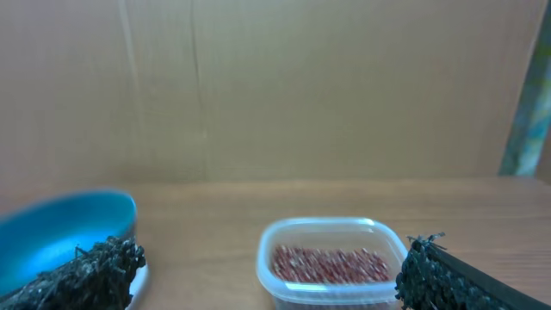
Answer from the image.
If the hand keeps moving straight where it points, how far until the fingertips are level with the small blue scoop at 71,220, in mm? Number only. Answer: 231
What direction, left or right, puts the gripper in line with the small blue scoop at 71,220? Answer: left
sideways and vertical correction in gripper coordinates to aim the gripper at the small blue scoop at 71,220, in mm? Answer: left: 275, down: 168
